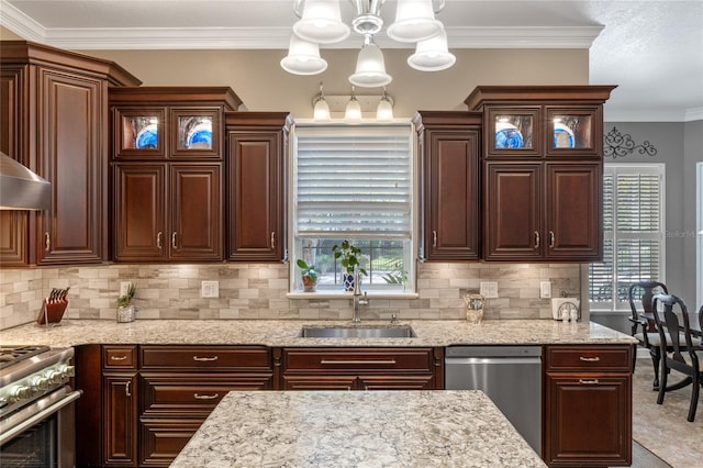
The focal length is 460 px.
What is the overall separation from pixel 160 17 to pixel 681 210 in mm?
6093

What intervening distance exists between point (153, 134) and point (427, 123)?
1.89 metres

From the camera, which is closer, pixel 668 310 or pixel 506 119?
pixel 506 119

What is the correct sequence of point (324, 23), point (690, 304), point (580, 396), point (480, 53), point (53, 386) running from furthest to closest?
point (690, 304), point (480, 53), point (580, 396), point (53, 386), point (324, 23)

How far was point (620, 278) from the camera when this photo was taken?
18.9ft

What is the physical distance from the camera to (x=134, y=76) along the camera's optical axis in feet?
11.5

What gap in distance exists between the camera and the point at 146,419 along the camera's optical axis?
111 inches

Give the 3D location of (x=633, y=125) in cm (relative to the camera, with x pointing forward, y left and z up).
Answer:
(579, -354, 136)

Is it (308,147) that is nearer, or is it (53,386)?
(53,386)

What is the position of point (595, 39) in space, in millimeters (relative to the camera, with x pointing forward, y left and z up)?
(3568, -1893, 1510)

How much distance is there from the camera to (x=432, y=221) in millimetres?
3178

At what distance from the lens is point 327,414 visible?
1.61 m

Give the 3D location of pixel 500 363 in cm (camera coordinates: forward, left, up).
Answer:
(282, -91, -79)

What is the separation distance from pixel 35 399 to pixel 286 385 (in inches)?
50.6

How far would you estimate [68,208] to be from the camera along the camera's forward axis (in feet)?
9.59

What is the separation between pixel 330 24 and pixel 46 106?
2.20 m

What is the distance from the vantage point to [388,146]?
3592 mm

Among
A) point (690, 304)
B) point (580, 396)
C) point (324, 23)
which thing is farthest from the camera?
point (690, 304)

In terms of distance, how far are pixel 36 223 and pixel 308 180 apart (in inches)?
71.2

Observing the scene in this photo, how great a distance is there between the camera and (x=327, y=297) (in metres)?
3.47

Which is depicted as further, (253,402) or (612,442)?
(612,442)

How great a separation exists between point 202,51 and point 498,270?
2.81m

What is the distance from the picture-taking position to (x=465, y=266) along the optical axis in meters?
3.47
